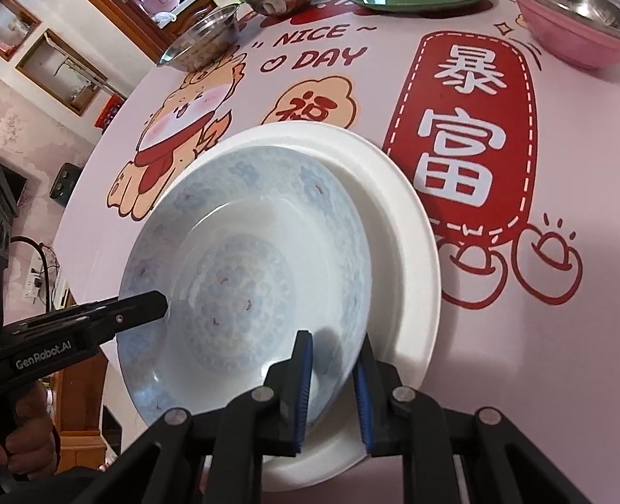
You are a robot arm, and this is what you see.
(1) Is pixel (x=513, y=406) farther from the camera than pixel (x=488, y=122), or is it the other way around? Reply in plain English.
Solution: Of pixel (x=513, y=406) and pixel (x=488, y=122), the more distant from the viewpoint is pixel (x=488, y=122).
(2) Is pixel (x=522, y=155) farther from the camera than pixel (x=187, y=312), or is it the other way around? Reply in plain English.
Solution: Of pixel (x=522, y=155) and pixel (x=187, y=312), the more distant from the viewpoint is pixel (x=187, y=312).
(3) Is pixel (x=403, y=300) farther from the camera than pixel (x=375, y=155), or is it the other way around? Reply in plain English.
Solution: Of pixel (x=403, y=300) and pixel (x=375, y=155), the more distant from the viewpoint is pixel (x=375, y=155).
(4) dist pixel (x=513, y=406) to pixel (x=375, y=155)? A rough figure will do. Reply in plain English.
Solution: Measured in 3D, the distance from pixel (x=513, y=406) to pixel (x=375, y=155) is 0.14 m.
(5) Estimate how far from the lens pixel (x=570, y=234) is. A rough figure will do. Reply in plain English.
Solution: Looking through the camera, pixel (x=570, y=234) is about 0.10 m away.
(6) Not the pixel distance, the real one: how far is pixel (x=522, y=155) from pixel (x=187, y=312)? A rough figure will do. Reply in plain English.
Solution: Pixel (x=522, y=155) and pixel (x=187, y=312) are 0.23 m apart.
